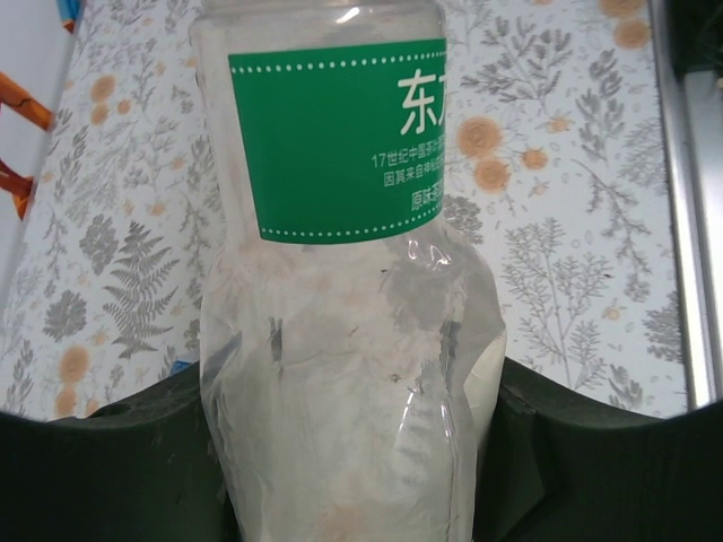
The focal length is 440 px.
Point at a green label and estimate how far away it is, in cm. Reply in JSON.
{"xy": [342, 123], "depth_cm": 6.2}
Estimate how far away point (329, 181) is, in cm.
6.6
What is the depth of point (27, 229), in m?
0.56
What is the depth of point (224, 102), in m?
0.07
